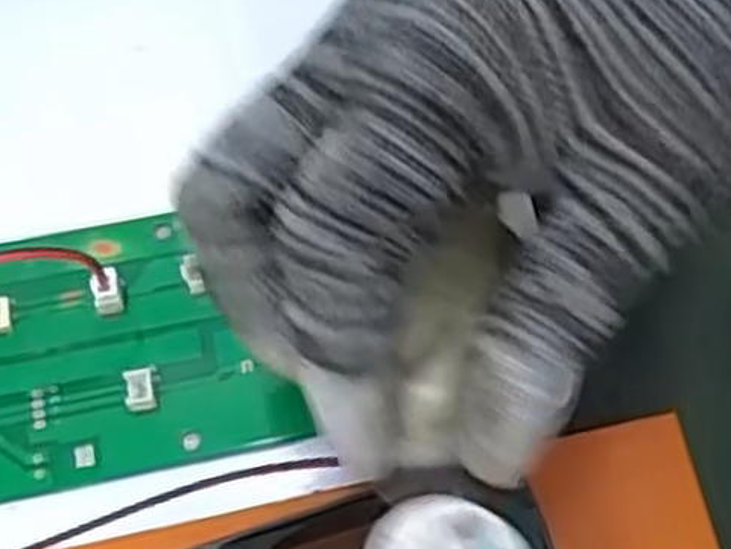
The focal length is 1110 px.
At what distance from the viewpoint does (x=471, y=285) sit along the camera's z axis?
0.696 feet

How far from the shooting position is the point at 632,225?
0.640ft

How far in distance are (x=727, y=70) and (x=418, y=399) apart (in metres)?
0.08

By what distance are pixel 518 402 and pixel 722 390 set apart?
0.336ft

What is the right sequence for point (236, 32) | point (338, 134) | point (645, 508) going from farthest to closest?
point (236, 32), point (645, 508), point (338, 134)

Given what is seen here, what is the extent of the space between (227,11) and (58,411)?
0.567 feet

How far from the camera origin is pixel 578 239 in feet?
0.65

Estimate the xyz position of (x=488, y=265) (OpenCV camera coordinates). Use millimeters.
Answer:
(24, -2, 211)

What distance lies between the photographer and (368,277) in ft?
0.60

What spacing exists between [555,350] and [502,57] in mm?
54

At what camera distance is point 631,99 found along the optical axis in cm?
19.0

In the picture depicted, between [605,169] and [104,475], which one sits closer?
[605,169]

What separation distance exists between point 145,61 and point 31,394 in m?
0.16

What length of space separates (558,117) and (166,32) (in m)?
0.23

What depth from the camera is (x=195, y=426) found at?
0.864ft

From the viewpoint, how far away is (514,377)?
19.8 centimetres

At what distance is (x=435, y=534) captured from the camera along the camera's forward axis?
19.6cm

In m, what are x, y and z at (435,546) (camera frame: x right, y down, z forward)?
(0.012, 0.048, 0.195)

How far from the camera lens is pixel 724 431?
27.7cm

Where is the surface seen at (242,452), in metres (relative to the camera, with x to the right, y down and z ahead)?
(-0.028, 0.041, 0.260)

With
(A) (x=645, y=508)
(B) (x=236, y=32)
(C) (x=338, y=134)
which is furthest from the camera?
(B) (x=236, y=32)

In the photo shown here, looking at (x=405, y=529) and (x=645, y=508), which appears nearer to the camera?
(x=405, y=529)

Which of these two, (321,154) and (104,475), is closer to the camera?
(321,154)
